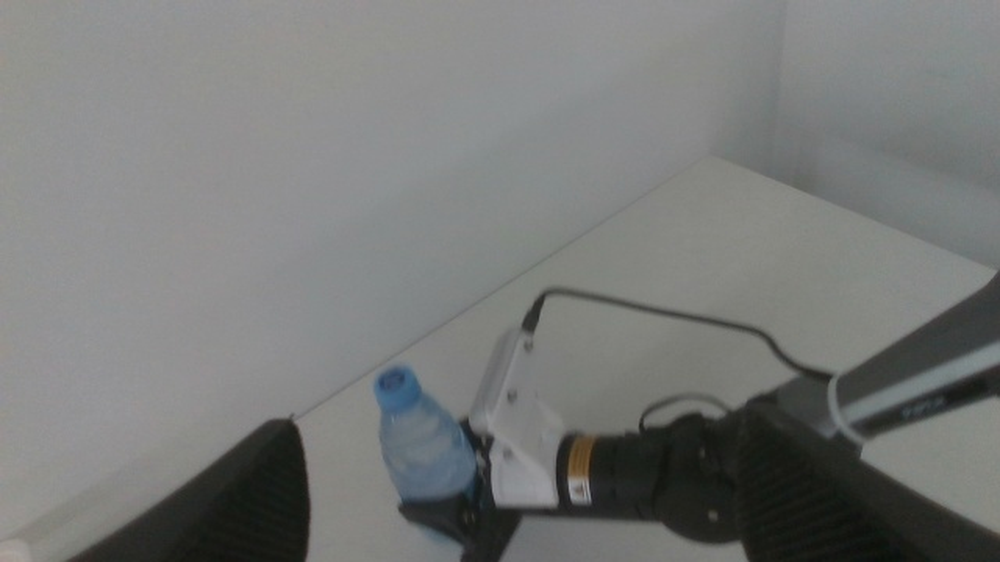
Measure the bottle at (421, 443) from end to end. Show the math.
True span ≈ 10.1 cm
Endpoints: (386, 372), (447, 495)
Span in the image = √((447 - 386)² + (495 - 372)²) = 137 px
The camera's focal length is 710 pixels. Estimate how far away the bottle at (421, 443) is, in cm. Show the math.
Distance = focal length × true span / span in the image = 710 × 10.1 / 137 = 52.3 cm
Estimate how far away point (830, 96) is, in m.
0.93
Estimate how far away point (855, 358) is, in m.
0.66
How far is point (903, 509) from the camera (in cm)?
8.2
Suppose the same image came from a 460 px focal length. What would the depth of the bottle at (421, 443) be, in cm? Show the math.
Distance = focal length × true span / span in the image = 460 × 10.1 / 137 = 33.9 cm
